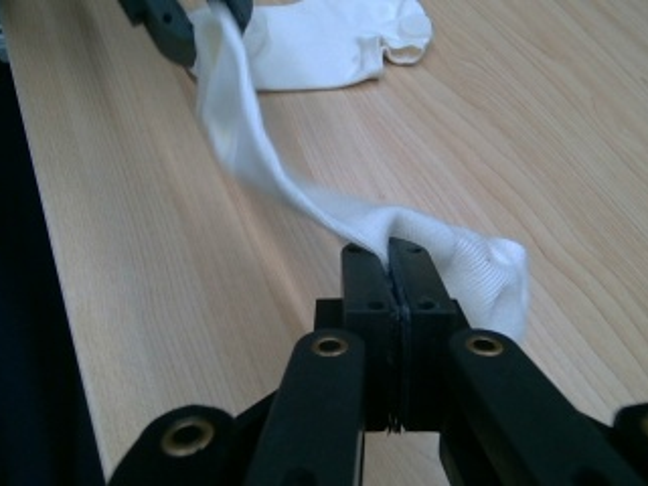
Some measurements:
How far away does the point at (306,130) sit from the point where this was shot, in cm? 25.9 cm.
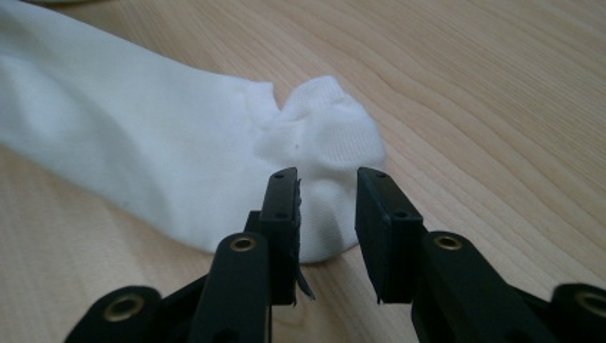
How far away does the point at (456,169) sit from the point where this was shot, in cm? 14.2 cm.
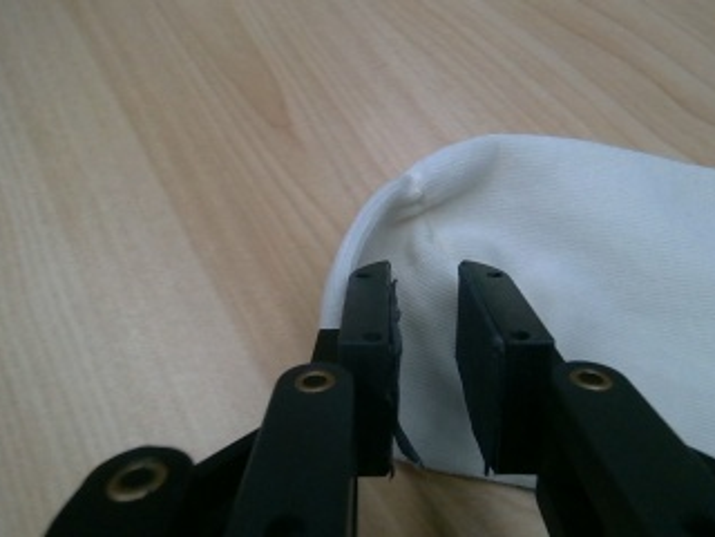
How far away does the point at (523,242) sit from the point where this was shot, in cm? 10.5 cm.
